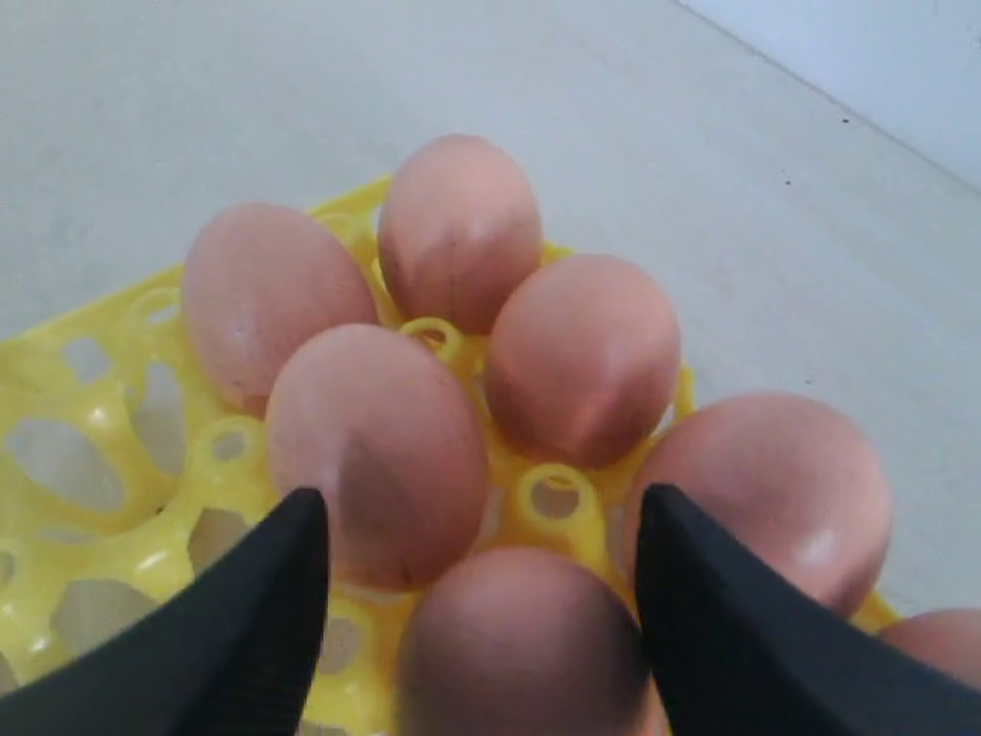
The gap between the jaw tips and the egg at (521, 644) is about 2 cm.
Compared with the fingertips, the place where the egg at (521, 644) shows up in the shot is lower.
